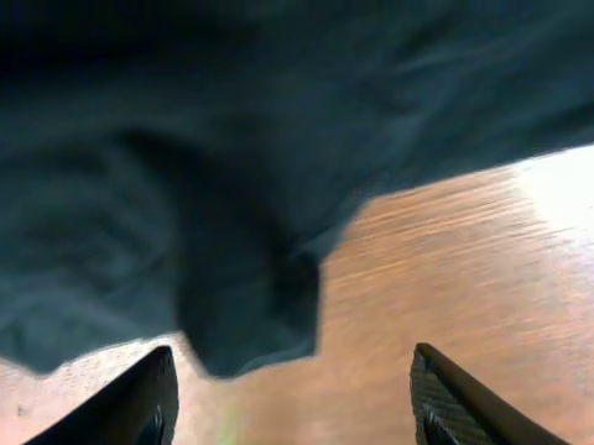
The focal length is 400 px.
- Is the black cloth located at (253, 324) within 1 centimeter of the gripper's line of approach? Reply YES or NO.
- NO
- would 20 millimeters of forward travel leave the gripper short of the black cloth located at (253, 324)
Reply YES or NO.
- YES
